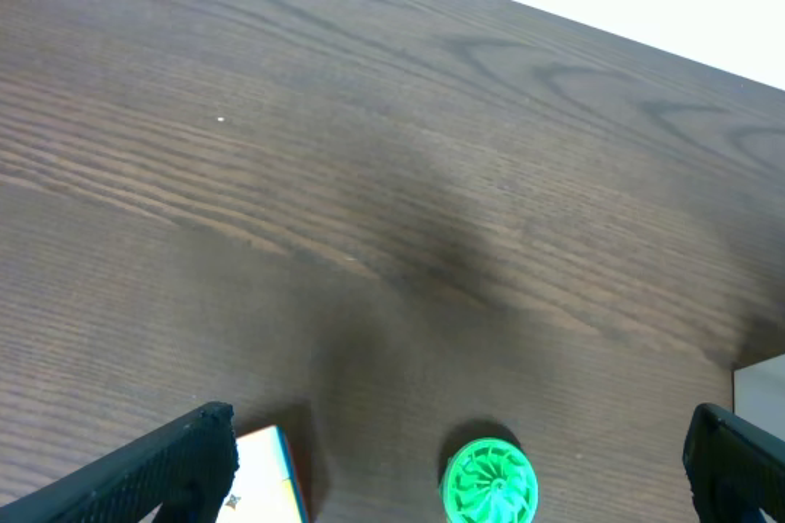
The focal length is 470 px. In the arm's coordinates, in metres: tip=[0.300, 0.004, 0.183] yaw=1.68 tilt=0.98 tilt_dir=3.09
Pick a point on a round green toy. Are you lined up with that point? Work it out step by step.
Round green toy: at (490, 480)
Where the gripper would land if it went straight down: (373, 486)
Gap right in the picture ≈ 0.060 m
Gap up in the picture ≈ 0.003 m
Picture right, in the arm's axes = (cos(yaw), sin(yaw)) = (cos(1.68), sin(1.68)) = (-0.109, 0.994)
Picture up, in the arm's axes = (-sin(yaw), cos(yaw)) = (-0.994, -0.109)
Move = gap right * picture right + gap up * picture up = 0.060 * (-0.109, 0.994) + 0.003 * (-0.994, -0.109) = (-0.010, 0.059) m
Target = tip + move = (0.300, 0.004) + (-0.010, 0.059) = (0.290, 0.063) m
Length of the move = sqrt((-0.010)^2 + 0.059^2) = 0.060 m
Lined up (within 0.02 m)? 0.060 >= 0.02, so no
